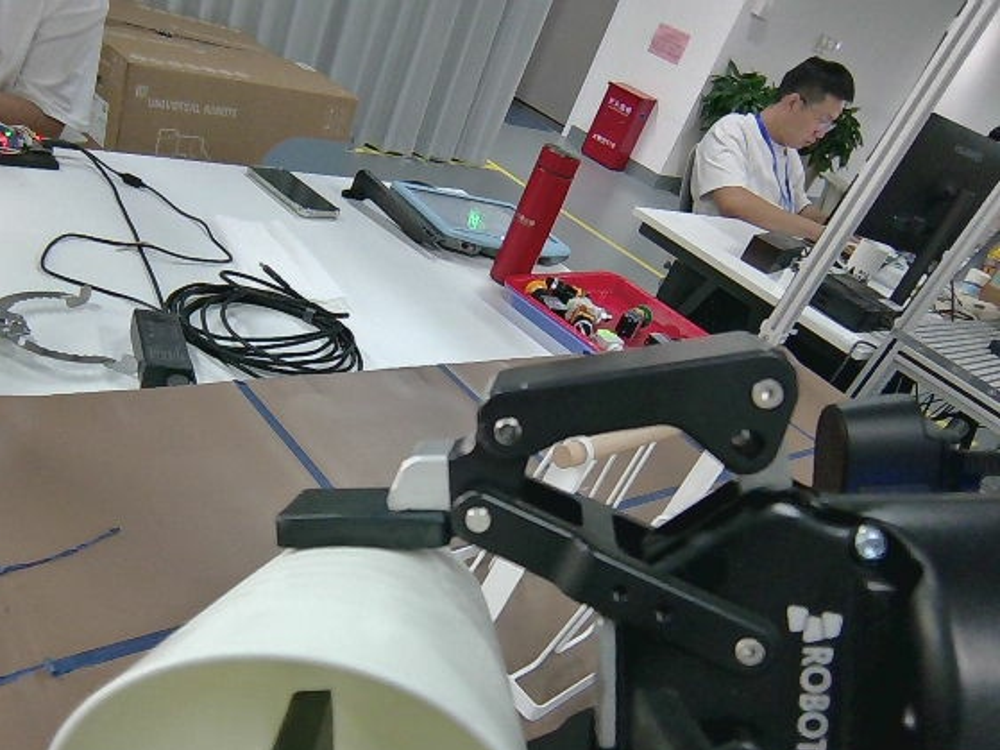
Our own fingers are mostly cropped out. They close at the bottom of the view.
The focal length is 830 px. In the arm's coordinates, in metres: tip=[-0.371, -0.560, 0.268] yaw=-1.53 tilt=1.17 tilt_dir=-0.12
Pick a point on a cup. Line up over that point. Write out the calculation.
Cup: pixel (381, 627)
Where the gripper would land: (496, 730)
Gap right in the picture ≈ -0.030 m
Gap up in the picture ≈ -0.007 m (measured parallel to the ground, though from here the point appears above the landing spot)
Picture right, in the arm's axes = (cos(yaw), sin(yaw)) = (cos(-1.53), sin(-1.53)) = (0.041, -0.999)
Picture up, in the arm's axes = (-sin(yaw), cos(yaw)) = (0.999, 0.041)
Move = gap right · picture right + gap up · picture up = -0.030 · (0.041, -0.999) + (-0.007) · (0.999, 0.041) = (-0.008, 0.030) m
Target = tip + move = (-0.371, -0.560) + (-0.008, 0.030) = (-0.379, -0.530) m
Distance to move = √((-0.008)² + 0.030²) = 0.031 m
Lined up before the move (within 0.02 m)? 0.031 ≥ 0.02, so no
